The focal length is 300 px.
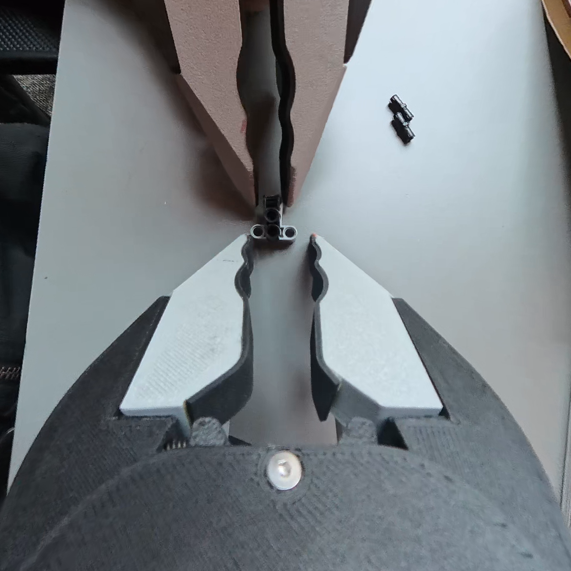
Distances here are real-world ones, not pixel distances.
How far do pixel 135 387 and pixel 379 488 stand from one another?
0.053m

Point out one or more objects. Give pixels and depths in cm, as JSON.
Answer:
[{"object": "grey beam", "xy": [288, 233], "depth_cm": 15.3}]

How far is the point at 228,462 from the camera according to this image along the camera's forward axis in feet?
0.173

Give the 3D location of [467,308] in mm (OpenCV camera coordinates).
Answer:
(92, 10, 151)

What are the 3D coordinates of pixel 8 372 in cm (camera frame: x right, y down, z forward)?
(-13.5, 4.1, 14.7)

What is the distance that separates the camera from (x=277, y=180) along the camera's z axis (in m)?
0.157

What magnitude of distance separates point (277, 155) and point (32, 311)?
0.495ft

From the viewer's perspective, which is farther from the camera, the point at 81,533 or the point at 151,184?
the point at 151,184

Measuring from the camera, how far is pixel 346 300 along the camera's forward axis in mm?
94

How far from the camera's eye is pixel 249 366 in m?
0.076

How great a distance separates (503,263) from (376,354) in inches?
4.71

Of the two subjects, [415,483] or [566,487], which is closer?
[415,483]

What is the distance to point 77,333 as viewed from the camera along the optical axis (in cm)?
15.2

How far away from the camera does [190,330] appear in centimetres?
8.3

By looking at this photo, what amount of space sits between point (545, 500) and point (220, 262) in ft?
0.328

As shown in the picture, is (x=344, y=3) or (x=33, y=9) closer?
(x=344, y=3)

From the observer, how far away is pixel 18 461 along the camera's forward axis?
0.146 metres

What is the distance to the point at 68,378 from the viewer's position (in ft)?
0.493
